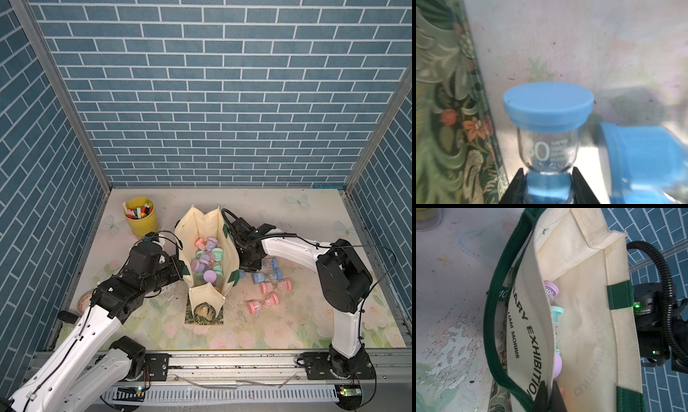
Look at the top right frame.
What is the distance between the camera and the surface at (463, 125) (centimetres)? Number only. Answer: 10
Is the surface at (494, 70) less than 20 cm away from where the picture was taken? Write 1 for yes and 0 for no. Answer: 1
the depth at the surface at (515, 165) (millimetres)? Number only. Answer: 128
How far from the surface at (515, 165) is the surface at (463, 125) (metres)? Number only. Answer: 0.07
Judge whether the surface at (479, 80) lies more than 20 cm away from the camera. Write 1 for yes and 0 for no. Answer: 0
